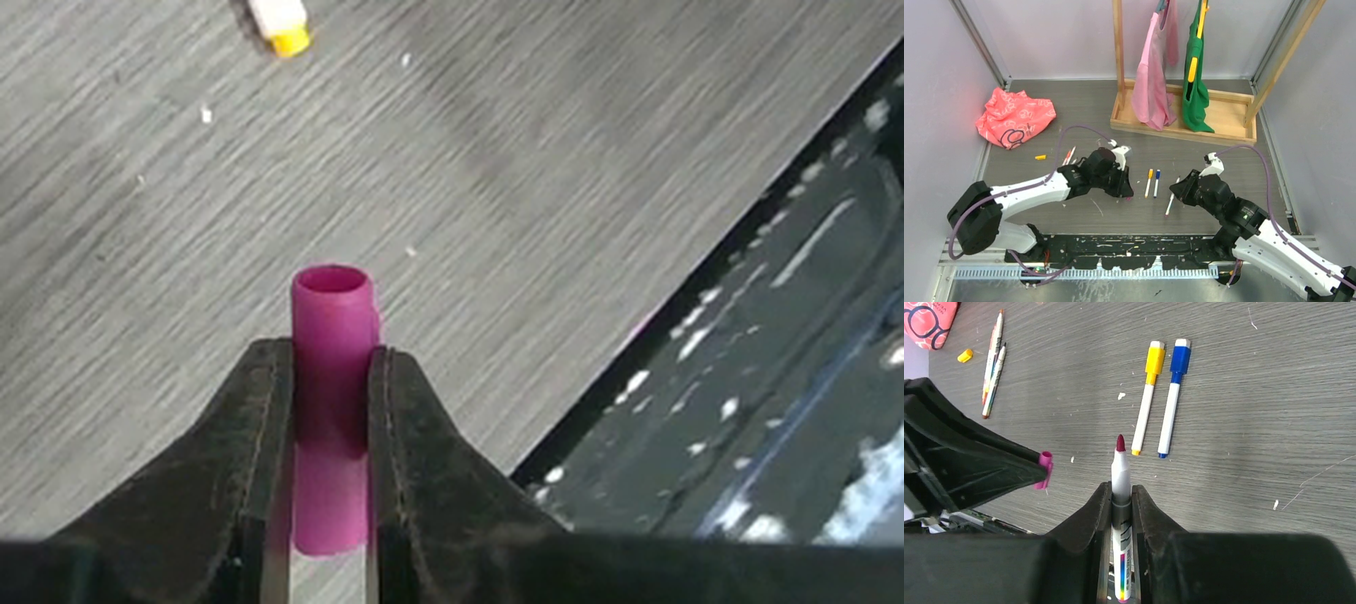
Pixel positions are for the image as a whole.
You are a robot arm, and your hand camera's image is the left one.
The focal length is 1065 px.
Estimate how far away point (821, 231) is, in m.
0.324
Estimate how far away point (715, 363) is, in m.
0.310
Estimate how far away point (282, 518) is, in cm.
12.4
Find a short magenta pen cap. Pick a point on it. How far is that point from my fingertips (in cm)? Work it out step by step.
Where the fingertips would meet: at (320, 367), depth: about 14.9 cm
Short magenta pen cap: at (337, 318), depth: about 13.9 cm
Ahead = object depth - fingertip depth = 13.9 - 14.9 = -1.0 cm
Right of the fingertips: about 0.2 cm
Down from the fingertips: about -0.7 cm
Straight-line distance = sqrt(ahead^2 + right^2 + down^2) = sqrt((-1.0)^2 + 0.2^2 + (-0.7)^2) = 1.2 cm
